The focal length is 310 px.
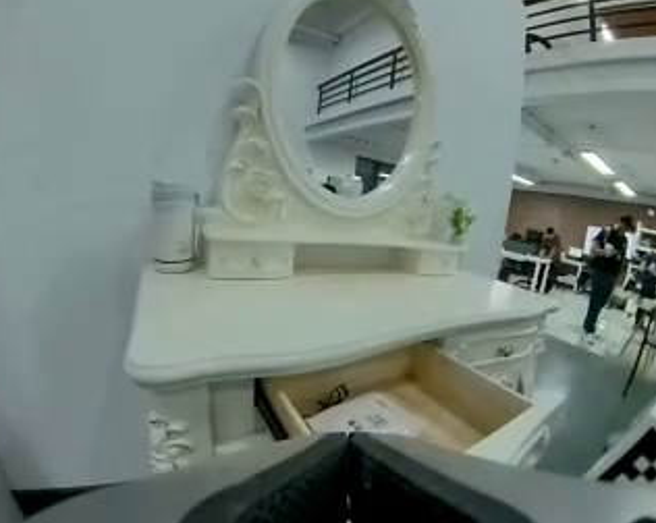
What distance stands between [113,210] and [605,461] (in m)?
0.83

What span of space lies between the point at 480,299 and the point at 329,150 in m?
0.54

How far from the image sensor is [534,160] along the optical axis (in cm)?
440.6

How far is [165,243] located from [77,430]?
0.56 metres

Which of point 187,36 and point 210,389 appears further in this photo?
point 187,36

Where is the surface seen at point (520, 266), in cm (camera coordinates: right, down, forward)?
(372.7, 7.4, 547.7)

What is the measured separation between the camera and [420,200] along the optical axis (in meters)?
0.95

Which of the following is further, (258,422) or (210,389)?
(258,422)

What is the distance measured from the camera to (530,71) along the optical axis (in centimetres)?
268.6

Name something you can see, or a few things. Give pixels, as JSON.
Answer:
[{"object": "oval mirror", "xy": [343, 98]}]

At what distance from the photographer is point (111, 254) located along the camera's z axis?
2.007 feet

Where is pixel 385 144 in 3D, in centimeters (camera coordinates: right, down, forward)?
(17.1, -35.7, 90.8)

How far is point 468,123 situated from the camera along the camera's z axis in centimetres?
102.7

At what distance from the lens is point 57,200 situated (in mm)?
532

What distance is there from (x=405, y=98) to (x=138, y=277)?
902 millimetres

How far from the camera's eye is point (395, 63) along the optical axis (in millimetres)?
855

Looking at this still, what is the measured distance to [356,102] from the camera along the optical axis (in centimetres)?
83.0

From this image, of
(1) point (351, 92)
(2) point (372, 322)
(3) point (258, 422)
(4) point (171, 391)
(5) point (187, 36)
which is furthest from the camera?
(1) point (351, 92)
